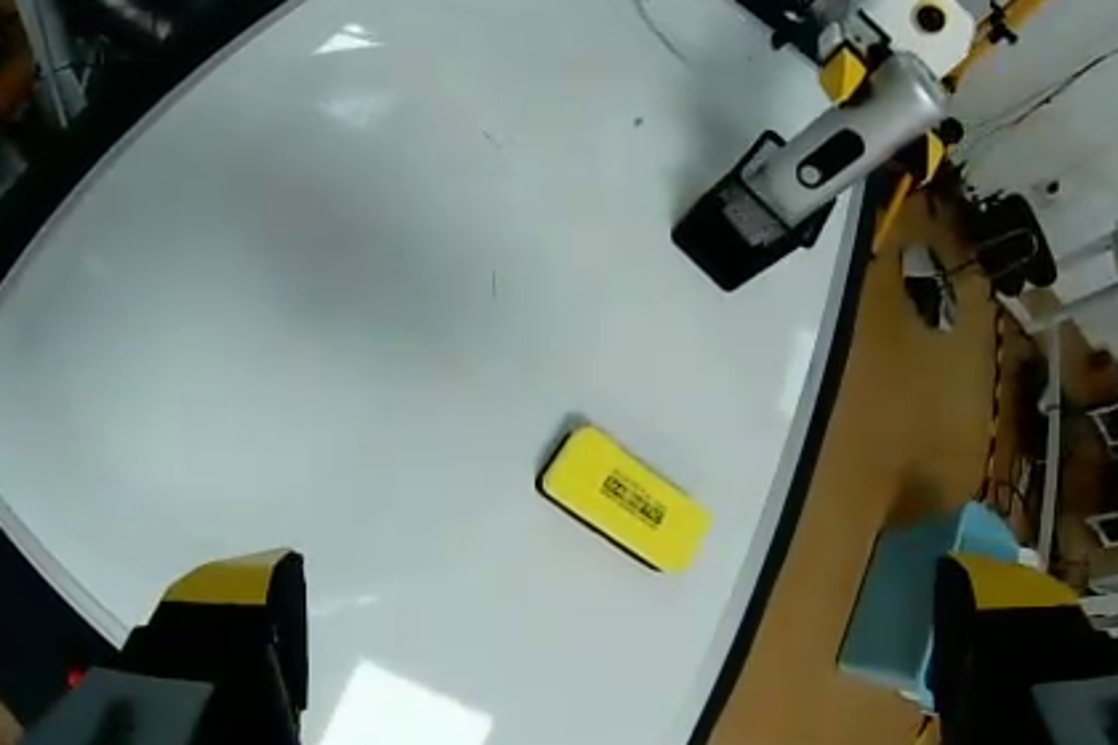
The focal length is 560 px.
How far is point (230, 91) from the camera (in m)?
0.332
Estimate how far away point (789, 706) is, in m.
1.154
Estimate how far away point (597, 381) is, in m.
0.385
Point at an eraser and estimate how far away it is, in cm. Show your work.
Position in the image: (626, 498)
Opposite edges: (602, 536), (650, 468)
Size in the image = √((650 - 602)² + (536 - 468)²) = 83 px
True size ≈ 5.3 cm
Depth = focal length × true size / size in the image = 560 × 5.3 / 83 = 35.8 cm
